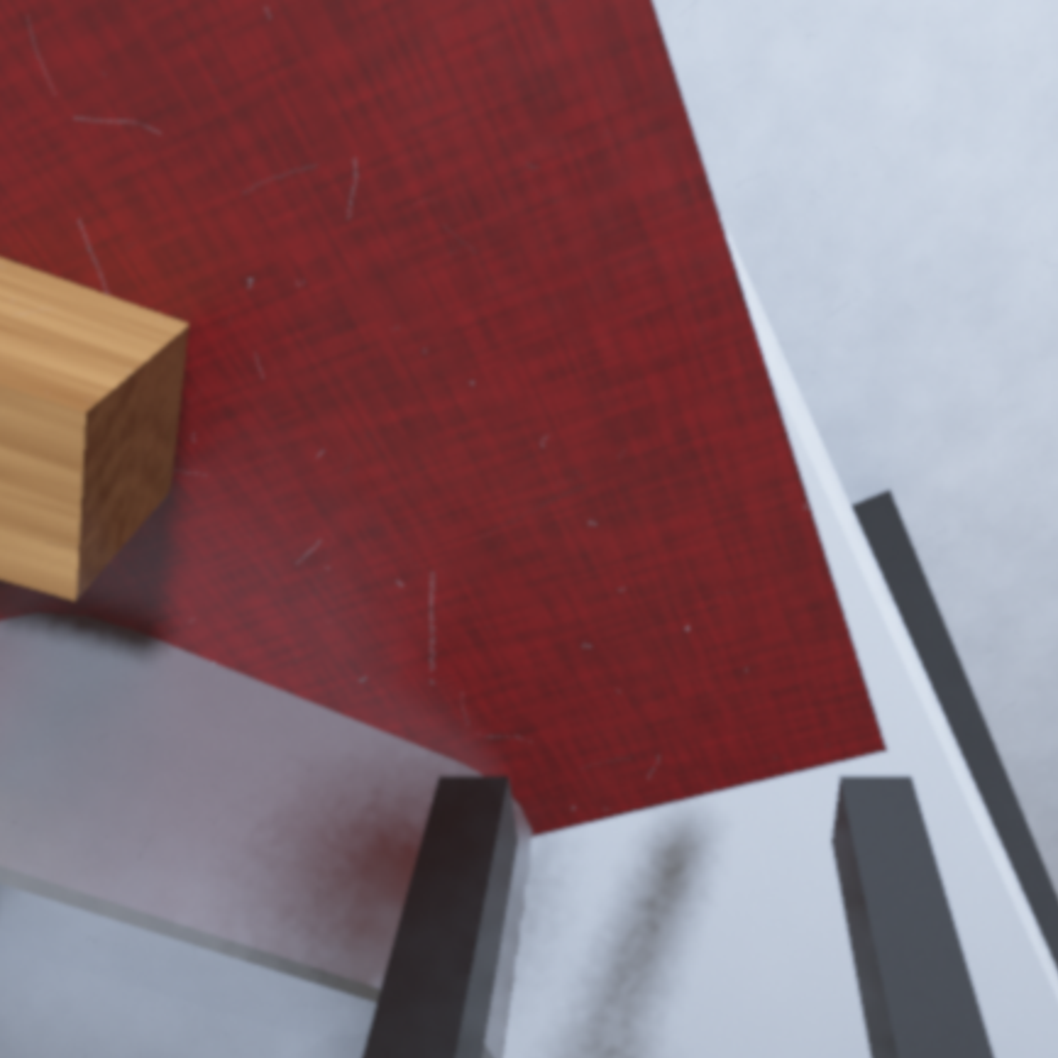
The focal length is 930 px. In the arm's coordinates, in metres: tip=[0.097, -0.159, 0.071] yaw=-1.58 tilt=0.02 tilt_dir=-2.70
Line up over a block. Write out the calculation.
Block: at (13, 419)
Where the gripper would land: (668, 531)
Gap right in the image: about -0.101 m
Gap up in the image: about 0.046 m
Image right, in the arm's axes = (cos(yaw), sin(yaw)) = (cos(-1.58), sin(-1.58)) = (-0.009, -1.000)
Image up, in the arm's axes = (-sin(yaw), cos(yaw)) = (1.000, -0.009)
Move = gap right * image right + gap up * image up = -0.101 * (-0.009, -1.000) + 0.046 * (1.000, -0.009) = (0.047, 0.101) m
Goal = tip + move = (0.097, -0.159) + (0.047, 0.101) = (0.144, -0.058) m
Distance to move = sqrt(0.047^2 + 0.101^2) = 0.111 m
Already lined up (within 0.02 m)? 0.111 >= 0.02, so no
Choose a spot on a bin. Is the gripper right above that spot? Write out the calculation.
Bin: at (155, 841)
Where the gripper would land: (668, 531)
Gap right in the image: about -0.103 m
Gap up in the image: about -0.040 m
Image right, in the arm's axes = (cos(yaw), sin(yaw)) = (cos(-1.58), sin(-1.58)) = (-0.009, -1.000)
Image up, in the arm's axes = (-sin(yaw), cos(yaw)) = (1.000, -0.009)
Move = gap right * image right + gap up * image up = -0.103 * (-0.009, -1.000) + (-0.040) * (1.000, -0.009) = (-0.039, 0.103) m
Goal = tip + move = (0.097, -0.159) + (-0.039, 0.103) = (0.058, -0.056) m
Distance to move = sqrt((-0.039)^2 + 0.103^2) = 0.110 m
Lined up (within 0.02 m)? 0.110 >= 0.02, so no
